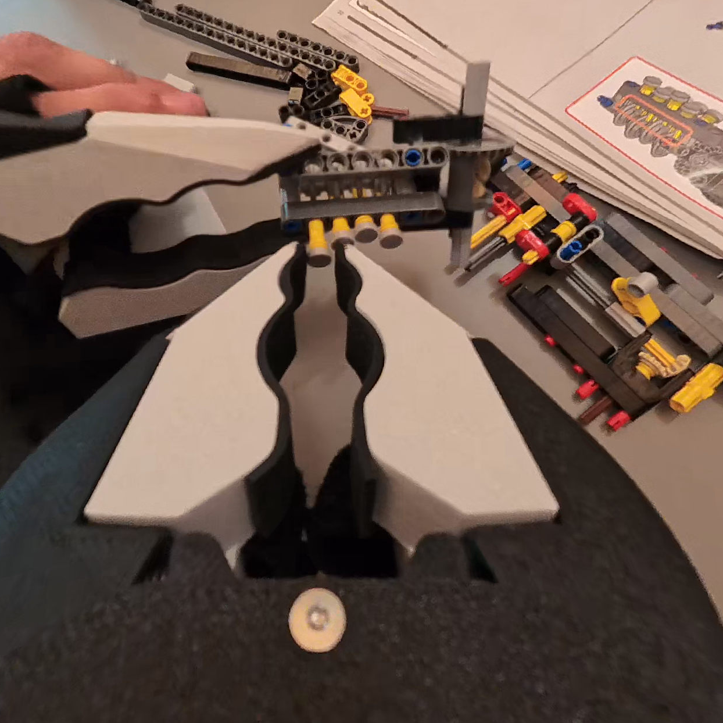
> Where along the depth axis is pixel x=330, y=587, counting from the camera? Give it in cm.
5.7
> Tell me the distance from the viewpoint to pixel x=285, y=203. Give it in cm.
15.0
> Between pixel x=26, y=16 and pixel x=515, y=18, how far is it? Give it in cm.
32.5
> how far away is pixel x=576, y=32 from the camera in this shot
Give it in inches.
9.4
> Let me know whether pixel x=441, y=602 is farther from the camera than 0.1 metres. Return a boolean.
False
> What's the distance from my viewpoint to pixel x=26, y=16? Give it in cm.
27.6
